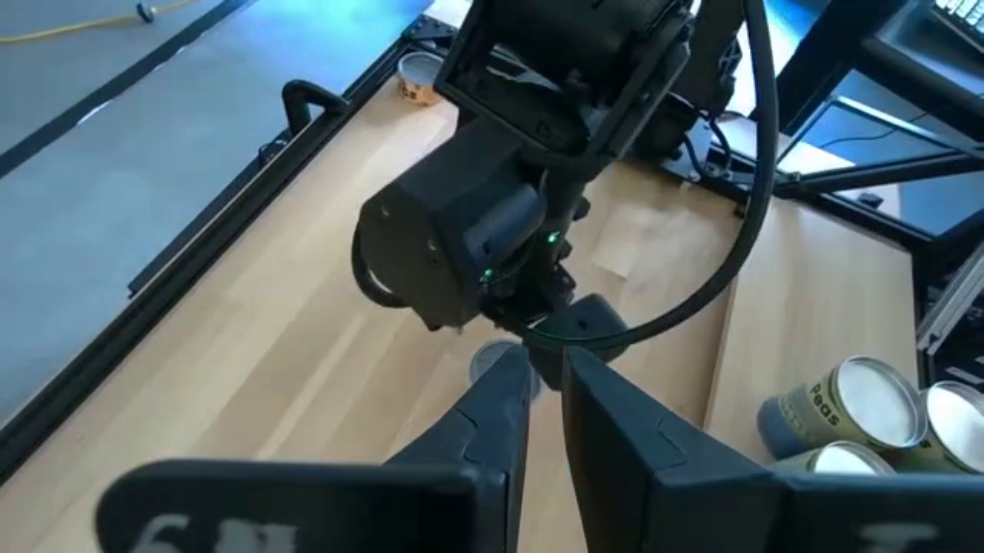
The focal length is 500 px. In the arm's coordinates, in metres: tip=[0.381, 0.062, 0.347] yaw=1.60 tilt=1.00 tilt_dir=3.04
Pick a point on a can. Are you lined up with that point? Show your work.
Can: pixel (858, 407)
Going straight down, the gripper lands: below the image
Error right in the image ≈ 0.294 m
Error up in the image ≈ 0.086 m
Image right, in the arm's axes = (cos(yaw), sin(yaw)) = (cos(1.60), sin(1.60)) = (-0.029, 1.000)
Image up, in the arm's axes = (-sin(yaw), cos(yaw)) = (-1.000, -0.029)
Move = error right · image right + error up · image up = 0.294 · (-0.029, 1.000) + 0.086 · (-1.000, -0.029) = (-0.095, 0.292) m
Target = tip + move = (0.381, 0.062) + (-0.095, 0.292) = (0.286, 0.354) m
Distance to move = √((-0.095)² + 0.292²) = 0.307 m
Lined up (within 0.02 m)? 0.307 ≥ 0.02, so no
